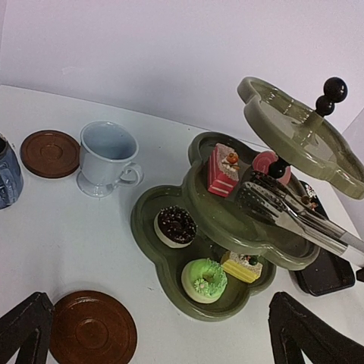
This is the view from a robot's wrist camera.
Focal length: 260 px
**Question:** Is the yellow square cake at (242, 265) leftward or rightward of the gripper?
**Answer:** Right.

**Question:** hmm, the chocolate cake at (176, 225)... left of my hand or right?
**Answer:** Right.

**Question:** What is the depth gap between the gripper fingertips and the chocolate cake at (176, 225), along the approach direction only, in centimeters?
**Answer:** 26.2 cm.

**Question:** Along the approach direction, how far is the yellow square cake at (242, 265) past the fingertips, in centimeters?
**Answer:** 22.2 cm.

